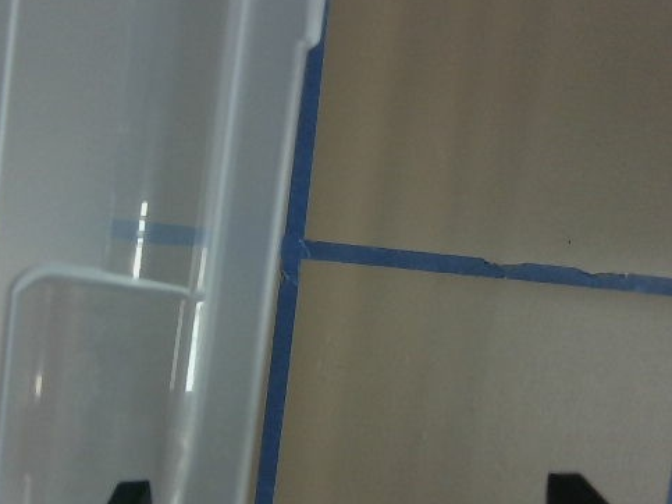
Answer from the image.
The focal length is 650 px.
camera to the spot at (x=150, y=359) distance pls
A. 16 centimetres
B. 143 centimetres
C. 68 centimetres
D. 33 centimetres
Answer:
D
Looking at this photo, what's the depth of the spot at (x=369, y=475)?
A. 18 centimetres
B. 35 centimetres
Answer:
B
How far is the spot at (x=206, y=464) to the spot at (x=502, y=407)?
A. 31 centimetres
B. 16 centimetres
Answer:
B
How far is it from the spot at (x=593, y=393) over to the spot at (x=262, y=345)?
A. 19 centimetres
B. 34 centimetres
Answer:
A
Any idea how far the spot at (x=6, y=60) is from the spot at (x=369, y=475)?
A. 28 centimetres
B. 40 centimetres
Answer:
A
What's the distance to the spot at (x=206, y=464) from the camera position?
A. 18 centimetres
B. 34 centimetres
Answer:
B
